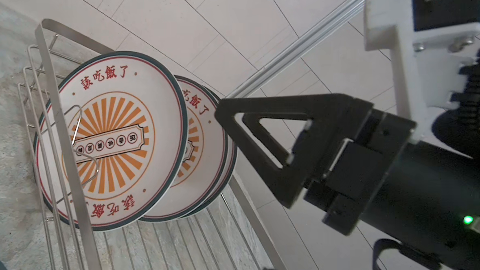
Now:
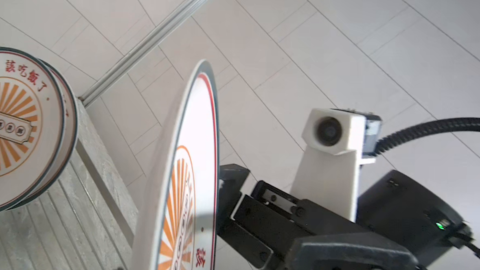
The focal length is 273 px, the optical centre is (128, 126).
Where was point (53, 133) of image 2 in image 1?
[215, 154]
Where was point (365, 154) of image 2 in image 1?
moved
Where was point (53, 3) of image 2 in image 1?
[194, 25]
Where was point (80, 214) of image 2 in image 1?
[216, 231]
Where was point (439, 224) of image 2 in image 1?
moved
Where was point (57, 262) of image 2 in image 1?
out of view
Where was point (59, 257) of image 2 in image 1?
out of view
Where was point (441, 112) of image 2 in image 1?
out of view
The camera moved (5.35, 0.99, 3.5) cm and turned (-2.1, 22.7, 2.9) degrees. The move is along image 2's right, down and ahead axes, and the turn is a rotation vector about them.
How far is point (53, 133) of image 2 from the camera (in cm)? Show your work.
Match in image 1: (215, 154)
Lens distortion: small
With the camera's turn undone = (215, 154) rotated by (2.1, -22.7, -2.9) degrees = (105, 141)
Shift in x = 105 − 53 = 52 px
Pixels from centre = 105 − 128 = -23 px
Depth = (focal length × move right − pixels from centre × move ahead) / shift = (273 × 5.35 − (-23) × 3.5) / 52 = (1460.55 − (-80.5)) / 52 = 1541.05 / 52 = 29.6 cm
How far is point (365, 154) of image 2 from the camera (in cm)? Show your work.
Match in image 1: it moved, so can't triangulate
Estimated depth ≈ 22.5 cm
